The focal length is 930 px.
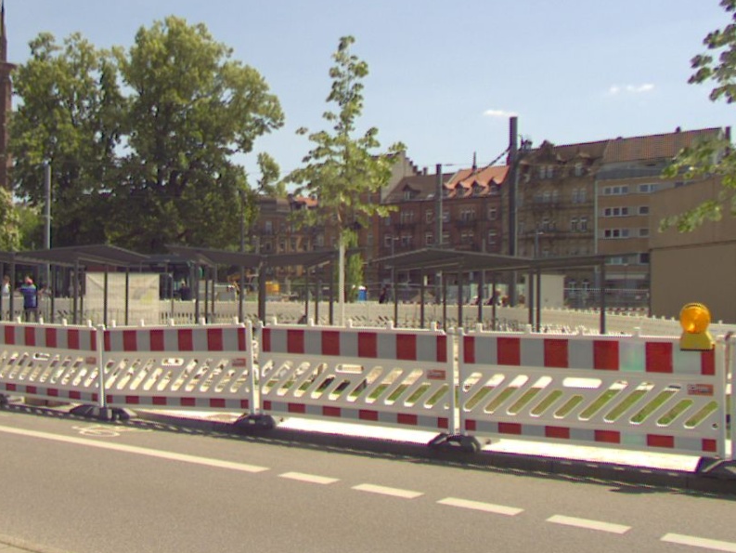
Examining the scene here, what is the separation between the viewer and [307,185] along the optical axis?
17.1 meters

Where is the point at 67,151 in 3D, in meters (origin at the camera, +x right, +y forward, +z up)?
(-20.92, 62.27, 8.50)

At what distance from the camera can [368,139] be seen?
52.9ft

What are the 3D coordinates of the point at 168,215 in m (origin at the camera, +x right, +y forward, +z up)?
(-13.19, 60.54, 3.97)

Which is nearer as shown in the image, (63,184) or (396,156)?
(396,156)

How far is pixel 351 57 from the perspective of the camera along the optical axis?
16.6m

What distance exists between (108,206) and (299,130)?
161ft

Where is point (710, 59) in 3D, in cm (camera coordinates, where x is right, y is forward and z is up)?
(404, 1260, 259)

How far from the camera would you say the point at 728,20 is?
41.5ft

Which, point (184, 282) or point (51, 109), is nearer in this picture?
point (184, 282)

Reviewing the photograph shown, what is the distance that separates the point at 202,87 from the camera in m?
65.1

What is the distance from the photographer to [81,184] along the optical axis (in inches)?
2620

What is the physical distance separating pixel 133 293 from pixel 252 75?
3609cm

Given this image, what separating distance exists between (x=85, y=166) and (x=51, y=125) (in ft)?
14.1

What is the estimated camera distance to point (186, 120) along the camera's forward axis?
64533mm

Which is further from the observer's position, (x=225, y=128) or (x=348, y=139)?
(x=225, y=128)

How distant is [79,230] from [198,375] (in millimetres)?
47268

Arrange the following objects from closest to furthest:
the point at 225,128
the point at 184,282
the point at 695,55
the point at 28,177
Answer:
1. the point at 695,55
2. the point at 184,282
3. the point at 28,177
4. the point at 225,128

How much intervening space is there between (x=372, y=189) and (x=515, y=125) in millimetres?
16589

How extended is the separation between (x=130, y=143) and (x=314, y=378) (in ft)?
173

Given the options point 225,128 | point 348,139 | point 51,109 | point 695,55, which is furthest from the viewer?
point 225,128

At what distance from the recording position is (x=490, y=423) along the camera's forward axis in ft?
36.3

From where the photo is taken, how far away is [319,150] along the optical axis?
16039 millimetres
